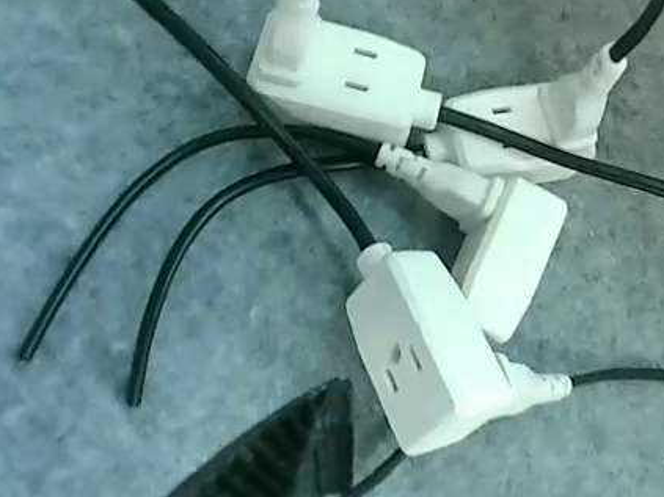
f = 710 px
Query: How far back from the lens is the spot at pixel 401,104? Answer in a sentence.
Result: It's roughly 0.208 m from the lens.
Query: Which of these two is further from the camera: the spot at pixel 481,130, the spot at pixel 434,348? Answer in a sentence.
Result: The spot at pixel 481,130 is further away.
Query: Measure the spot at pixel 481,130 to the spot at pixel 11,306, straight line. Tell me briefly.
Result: Around 0.141 m, point to point.
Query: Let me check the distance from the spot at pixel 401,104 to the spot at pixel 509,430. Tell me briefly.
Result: Roughly 0.106 m in a straight line.
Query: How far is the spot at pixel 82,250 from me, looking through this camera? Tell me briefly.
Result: 0.201 m or so.
